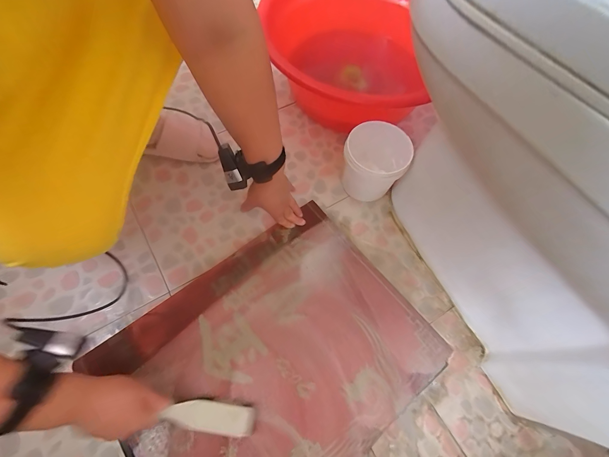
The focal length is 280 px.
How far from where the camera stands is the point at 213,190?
61.8cm

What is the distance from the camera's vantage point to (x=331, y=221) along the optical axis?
59.7cm

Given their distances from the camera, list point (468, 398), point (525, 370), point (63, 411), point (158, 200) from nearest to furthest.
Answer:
point (63, 411), point (525, 370), point (468, 398), point (158, 200)

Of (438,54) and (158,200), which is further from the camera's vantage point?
(158,200)

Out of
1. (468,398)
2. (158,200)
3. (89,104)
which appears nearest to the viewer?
(89,104)

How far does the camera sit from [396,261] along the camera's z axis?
1.887 feet

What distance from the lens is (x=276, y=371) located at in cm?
47.5

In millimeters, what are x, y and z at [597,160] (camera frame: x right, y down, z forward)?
(227, -52, 217)

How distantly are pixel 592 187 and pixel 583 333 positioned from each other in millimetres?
217

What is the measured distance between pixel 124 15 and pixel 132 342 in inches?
17.36

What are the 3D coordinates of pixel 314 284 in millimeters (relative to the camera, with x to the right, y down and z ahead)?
(19, 108, 538)

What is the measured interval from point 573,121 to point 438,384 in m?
0.441

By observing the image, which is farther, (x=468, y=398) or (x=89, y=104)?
(x=468, y=398)

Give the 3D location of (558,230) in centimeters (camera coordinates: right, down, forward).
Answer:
(26.3, 0.2, 29.0)

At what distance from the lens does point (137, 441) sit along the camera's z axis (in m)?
0.424

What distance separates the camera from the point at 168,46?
32.1cm

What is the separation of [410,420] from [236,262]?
398 mm

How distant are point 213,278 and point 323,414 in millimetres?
293

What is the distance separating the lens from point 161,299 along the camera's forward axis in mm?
521

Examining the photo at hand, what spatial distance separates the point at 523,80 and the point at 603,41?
5.2cm

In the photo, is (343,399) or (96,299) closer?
(343,399)

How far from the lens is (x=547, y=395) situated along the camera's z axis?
0.386m

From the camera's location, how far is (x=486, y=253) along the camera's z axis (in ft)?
1.457
